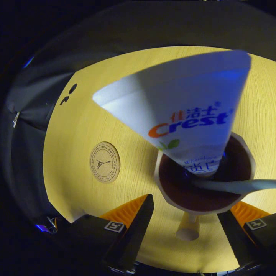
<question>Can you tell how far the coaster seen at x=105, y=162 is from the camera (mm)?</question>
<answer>251</answer>
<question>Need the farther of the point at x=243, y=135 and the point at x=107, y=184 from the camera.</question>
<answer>point at x=107, y=184</answer>
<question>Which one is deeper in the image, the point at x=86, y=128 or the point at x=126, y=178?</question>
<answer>point at x=86, y=128</answer>
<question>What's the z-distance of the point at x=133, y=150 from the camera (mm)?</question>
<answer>224</answer>
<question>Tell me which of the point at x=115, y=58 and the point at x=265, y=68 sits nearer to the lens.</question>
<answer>point at x=265, y=68</answer>
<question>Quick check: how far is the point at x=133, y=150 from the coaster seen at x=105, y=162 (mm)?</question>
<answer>74</answer>
